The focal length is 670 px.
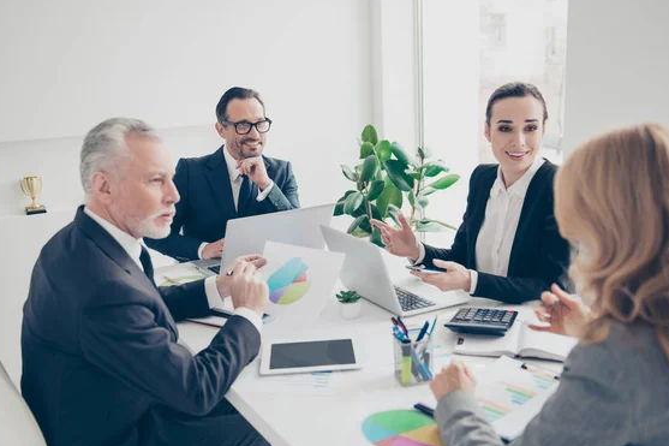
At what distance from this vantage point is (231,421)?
6.07ft

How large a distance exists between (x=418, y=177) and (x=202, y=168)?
1536 millimetres

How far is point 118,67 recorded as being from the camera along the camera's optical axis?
3.83 meters

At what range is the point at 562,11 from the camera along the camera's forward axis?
3693 mm

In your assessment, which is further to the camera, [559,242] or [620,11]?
[620,11]

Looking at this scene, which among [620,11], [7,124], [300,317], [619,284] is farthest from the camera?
[7,124]

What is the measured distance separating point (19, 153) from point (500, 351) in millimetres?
3114

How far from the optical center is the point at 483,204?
2.48m

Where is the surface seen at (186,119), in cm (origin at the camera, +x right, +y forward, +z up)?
(-90, 407, 63)

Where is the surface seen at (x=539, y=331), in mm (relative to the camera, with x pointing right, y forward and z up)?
(492, 1600, -259)

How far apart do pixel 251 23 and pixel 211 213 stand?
5.80 feet

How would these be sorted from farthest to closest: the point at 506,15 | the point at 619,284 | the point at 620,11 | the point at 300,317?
1. the point at 506,15
2. the point at 620,11
3. the point at 300,317
4. the point at 619,284

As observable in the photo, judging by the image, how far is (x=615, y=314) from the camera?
3.35ft

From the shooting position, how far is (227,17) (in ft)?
13.6

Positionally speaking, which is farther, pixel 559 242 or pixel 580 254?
pixel 559 242

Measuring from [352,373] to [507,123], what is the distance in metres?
1.17

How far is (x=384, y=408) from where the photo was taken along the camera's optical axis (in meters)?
1.43

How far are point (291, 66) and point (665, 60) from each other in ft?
7.79

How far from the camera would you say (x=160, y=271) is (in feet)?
8.53

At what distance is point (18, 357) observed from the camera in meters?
3.51

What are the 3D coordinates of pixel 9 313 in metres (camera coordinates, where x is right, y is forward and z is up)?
(-1.70, 3.45, -0.47)

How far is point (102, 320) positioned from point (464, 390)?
0.81 meters

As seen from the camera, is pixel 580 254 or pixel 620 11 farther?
pixel 620 11
